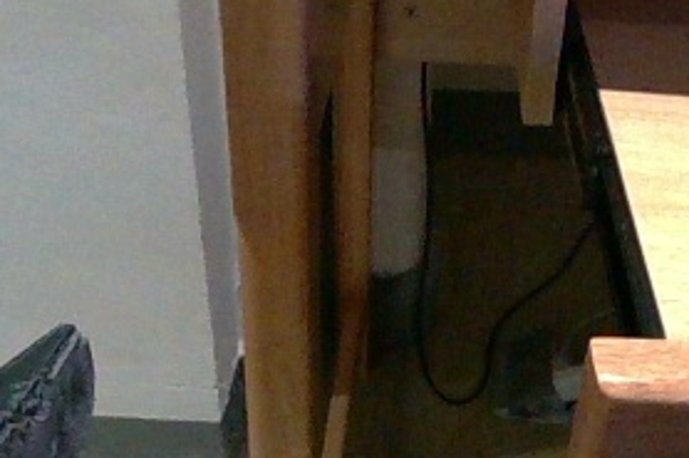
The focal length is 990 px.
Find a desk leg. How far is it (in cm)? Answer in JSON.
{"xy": [266, 1], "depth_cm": 41.0}
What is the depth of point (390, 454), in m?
1.065
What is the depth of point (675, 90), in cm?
41.1
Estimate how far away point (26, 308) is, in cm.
85.8
